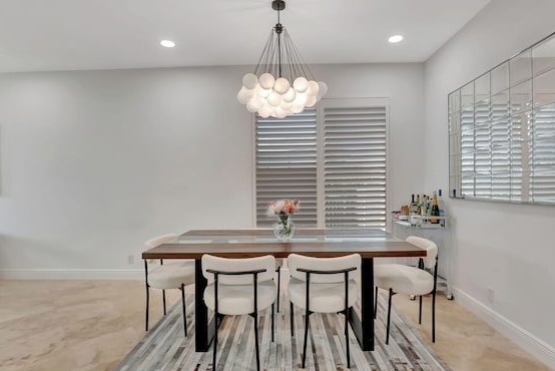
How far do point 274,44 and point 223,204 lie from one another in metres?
2.09

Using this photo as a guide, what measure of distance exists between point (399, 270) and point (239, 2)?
2.69 m

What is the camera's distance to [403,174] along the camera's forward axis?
3881mm

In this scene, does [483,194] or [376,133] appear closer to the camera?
[483,194]

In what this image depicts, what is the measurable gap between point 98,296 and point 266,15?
3.60m

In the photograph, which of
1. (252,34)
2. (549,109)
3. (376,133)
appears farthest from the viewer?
(376,133)

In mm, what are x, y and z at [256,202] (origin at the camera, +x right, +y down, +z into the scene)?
(-275, 221, 3997)

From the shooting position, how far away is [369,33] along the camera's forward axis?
3.08m

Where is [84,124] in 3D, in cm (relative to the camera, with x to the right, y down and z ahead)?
(-264, -83, 410)

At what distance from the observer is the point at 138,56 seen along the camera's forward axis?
12.0ft

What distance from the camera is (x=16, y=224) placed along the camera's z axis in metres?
4.17

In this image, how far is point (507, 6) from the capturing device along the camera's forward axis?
237cm

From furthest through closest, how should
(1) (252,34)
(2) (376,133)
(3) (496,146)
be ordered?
(2) (376,133) → (1) (252,34) → (3) (496,146)

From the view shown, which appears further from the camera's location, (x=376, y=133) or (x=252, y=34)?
(x=376, y=133)

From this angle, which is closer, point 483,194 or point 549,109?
point 549,109

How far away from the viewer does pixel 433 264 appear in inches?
89.6

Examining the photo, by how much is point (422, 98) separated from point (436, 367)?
312 centimetres

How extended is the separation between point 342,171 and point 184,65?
254cm

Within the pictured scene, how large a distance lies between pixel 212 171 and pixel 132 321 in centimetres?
194

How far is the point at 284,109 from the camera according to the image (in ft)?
8.53

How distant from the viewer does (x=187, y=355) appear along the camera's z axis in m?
2.26

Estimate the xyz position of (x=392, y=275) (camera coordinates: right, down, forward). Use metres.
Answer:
(0.94, 0.73, 2.41)

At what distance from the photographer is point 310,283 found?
84.3 inches
